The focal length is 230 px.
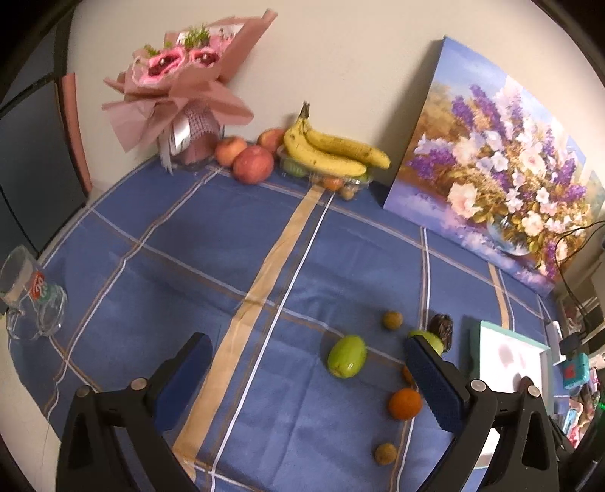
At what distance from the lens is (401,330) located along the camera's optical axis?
284 mm

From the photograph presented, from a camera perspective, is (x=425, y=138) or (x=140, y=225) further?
(x=425, y=138)

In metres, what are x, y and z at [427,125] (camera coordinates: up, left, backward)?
(0.249, -0.215, -0.314)

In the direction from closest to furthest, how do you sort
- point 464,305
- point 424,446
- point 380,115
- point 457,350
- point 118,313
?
point 424,446 < point 118,313 < point 457,350 < point 464,305 < point 380,115

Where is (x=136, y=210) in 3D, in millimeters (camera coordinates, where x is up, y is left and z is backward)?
(99, 300, -322)

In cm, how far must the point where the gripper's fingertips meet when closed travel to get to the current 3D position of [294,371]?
12.9

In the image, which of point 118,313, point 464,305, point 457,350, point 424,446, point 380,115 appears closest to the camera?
point 424,446

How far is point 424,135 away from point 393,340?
0.348 metres

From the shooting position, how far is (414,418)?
0.704 ft

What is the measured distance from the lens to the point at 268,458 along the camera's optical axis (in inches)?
6.70

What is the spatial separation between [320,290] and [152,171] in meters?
0.436

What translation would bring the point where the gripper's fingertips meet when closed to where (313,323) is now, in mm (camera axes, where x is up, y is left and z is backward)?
(-33, -9, -140)

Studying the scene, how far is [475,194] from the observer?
0.352 m

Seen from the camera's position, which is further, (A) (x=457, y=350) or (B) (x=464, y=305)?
(B) (x=464, y=305)

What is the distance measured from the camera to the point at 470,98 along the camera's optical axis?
250 mm

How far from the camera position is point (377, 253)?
35.6 cm

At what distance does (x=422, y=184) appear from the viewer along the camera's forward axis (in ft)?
1.255

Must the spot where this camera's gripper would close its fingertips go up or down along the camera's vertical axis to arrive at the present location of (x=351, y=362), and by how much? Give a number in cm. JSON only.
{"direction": "down", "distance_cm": 6.3}

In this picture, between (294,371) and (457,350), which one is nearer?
(294,371)

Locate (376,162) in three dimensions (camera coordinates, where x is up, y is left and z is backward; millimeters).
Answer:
(193, -130, -388)

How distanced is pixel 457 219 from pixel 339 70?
1.263 feet

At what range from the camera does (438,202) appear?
392 millimetres

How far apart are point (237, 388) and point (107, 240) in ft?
1.016

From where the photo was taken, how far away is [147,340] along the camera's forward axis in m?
0.213

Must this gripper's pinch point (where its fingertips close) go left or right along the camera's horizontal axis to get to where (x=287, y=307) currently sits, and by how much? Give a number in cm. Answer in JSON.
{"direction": "left", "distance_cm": 2.2}

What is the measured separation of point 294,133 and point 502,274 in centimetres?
56.1

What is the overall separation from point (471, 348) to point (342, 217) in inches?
12.12
